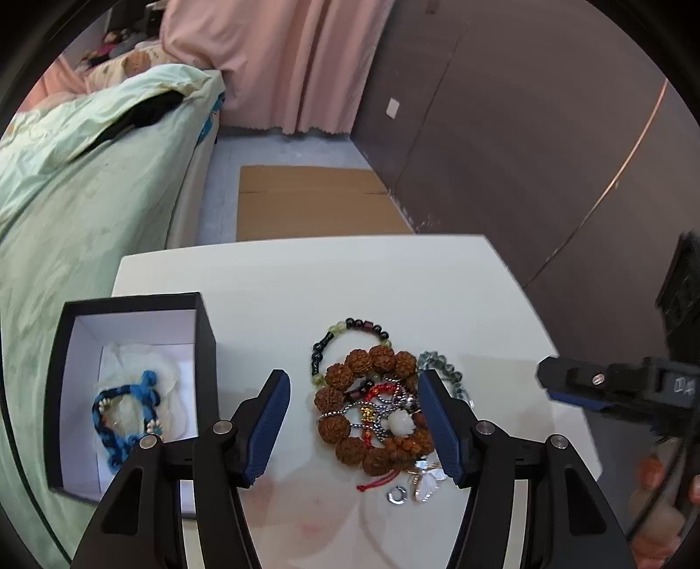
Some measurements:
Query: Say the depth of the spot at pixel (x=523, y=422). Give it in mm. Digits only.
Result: 190
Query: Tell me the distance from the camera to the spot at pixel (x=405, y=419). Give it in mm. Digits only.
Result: 156
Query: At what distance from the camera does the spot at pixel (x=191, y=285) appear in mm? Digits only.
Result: 191
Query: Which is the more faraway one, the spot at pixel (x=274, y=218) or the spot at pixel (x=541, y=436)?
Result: spot at pixel (x=274, y=218)
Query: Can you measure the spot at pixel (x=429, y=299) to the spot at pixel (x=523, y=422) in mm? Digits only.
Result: 148
